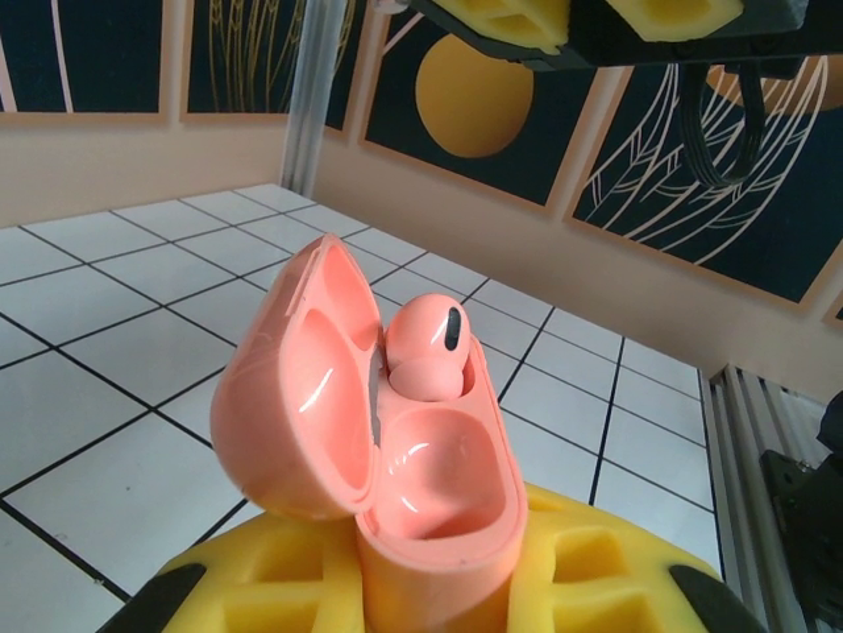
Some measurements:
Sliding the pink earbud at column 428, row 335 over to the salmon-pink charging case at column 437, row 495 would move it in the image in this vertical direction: down.
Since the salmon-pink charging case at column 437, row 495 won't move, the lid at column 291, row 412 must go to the right in the image to meet it.
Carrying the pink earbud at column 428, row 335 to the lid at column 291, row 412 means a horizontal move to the left in the frame.
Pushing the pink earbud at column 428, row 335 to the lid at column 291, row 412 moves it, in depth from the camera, closer
